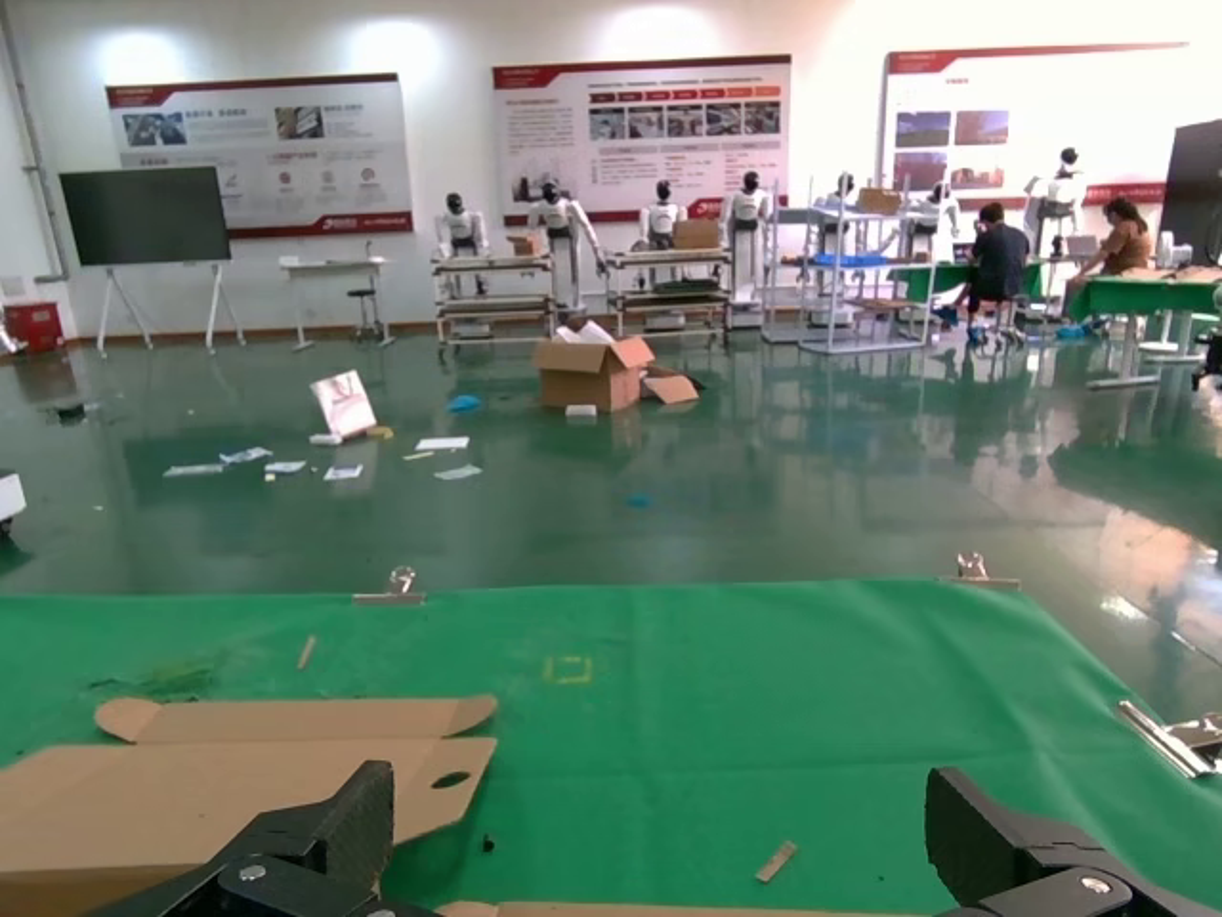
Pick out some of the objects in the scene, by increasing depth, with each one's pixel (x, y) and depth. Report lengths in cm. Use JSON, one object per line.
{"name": "open cardboard box", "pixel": [84, 828], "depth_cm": 42.3}
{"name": "metal binder clip", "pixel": [972, 570], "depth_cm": 77.6}
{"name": "metal binder clip", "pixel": [401, 579], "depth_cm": 80.7}
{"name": "white humanoid robot", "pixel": [1058, 199], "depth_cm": 638.4}
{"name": "wall poster board", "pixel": [988, 123], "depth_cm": 661.3}
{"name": "red box", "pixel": [37, 325], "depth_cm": 671.3}
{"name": "wall poster board", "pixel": [321, 155], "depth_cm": 683.1}
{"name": "white humanoid robot", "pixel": [745, 211], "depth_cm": 683.4}
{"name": "white humanoid robot", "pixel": [562, 218], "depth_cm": 691.2}
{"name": "wall poster board", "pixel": [606, 134], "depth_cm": 693.7}

